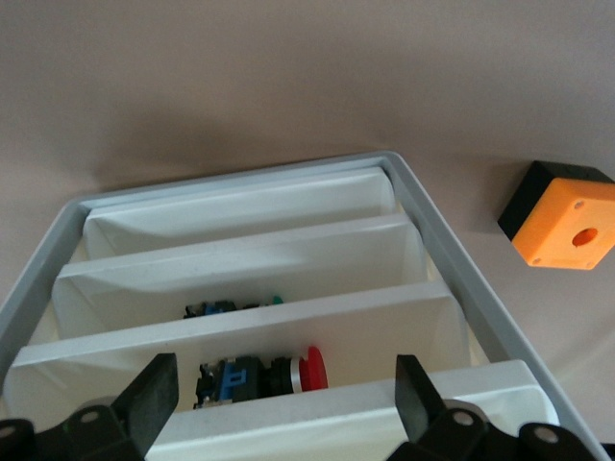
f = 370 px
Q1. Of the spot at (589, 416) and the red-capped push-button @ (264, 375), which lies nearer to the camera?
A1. the red-capped push-button @ (264, 375)

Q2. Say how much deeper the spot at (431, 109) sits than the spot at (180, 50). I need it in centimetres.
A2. ~4.5 cm

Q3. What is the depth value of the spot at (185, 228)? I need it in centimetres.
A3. ~32.8 cm

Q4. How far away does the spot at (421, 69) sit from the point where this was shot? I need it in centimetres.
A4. ~28.4 cm

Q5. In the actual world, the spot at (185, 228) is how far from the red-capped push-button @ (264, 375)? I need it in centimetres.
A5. ~15.8 cm

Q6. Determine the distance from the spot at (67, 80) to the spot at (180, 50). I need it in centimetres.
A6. ~8.5 cm

